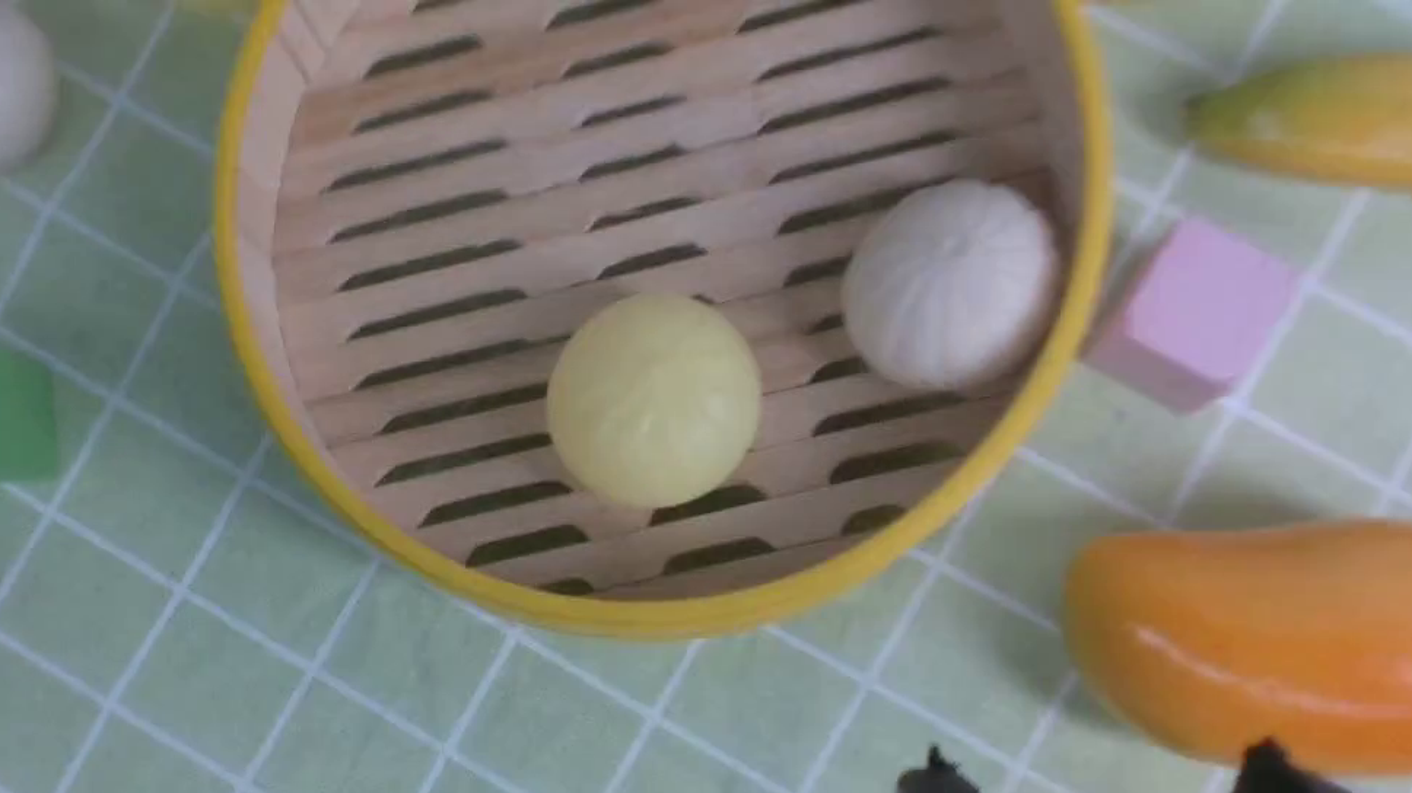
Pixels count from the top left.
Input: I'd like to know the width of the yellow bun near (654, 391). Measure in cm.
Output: ~5.5 cm
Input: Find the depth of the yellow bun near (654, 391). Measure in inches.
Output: ~13.3 in
